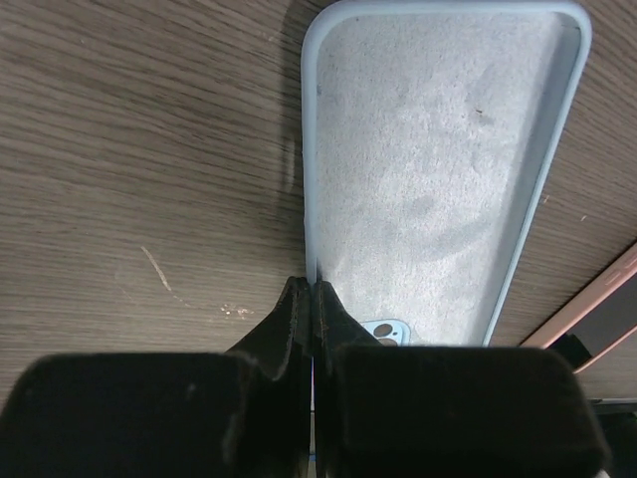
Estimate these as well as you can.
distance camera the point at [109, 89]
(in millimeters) 101 millimeters.
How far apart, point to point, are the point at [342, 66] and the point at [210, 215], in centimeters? 6 centimeters.
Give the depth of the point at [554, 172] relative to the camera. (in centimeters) 17 centimeters.
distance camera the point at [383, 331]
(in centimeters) 19 centimeters.
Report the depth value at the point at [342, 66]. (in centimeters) 11 centimeters.
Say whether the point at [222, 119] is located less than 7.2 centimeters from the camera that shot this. No.
